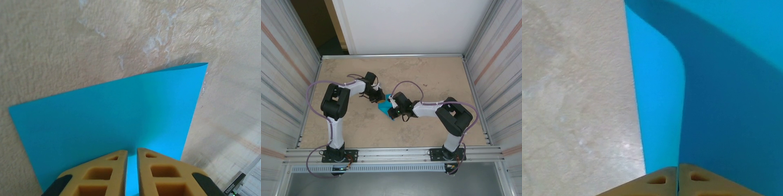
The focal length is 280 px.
[request] For the log: distance between pixel column 528, row 179 and the sheet seen at column 770, row 39? Answer in a sentence.
[reply] Measured point to point, pixel column 528, row 179 and the sheet seen at column 770, row 39 are 0.14 m apart.
[request] How far is the sheet seen at column 770, row 39 from me, looking through this camera? Answer in a sentence.
[reply] From where the picture was taken, the sheet seen at column 770, row 39 is about 0.08 m away.
[request] Please estimate how far pixel column 635, row 102 lies from pixel column 658, row 149. Answer in a sentence.
[reply] The actual distance between pixel column 635, row 102 and pixel column 658, row 149 is close to 0.03 m.
[request] distance camera pixel column 602, row 117
Answer in a sentence.
[reply] The depth of pixel column 602, row 117 is 0.13 m.
[request] Guess how far pixel column 624, row 118 is from the lens. Answer in a sentence.
[reply] The distance from the camera to pixel column 624, row 118 is 0.13 m.
[request] How much distance separates the camera from pixel column 751, row 63? Answer in a sentence.
[reply] The estimated depth of pixel column 751, row 63 from the camera is 0.08 m.
[request] Give me the depth of pixel column 635, row 102. Answer in a sentence.
[reply] Pixel column 635, row 102 lies at roughly 0.12 m from the camera.
[request] How far is pixel column 658, row 149 from where the picture was taken? Answer in a sentence.
[reply] Relative to the camera, pixel column 658, row 149 sits at a depth of 0.10 m.
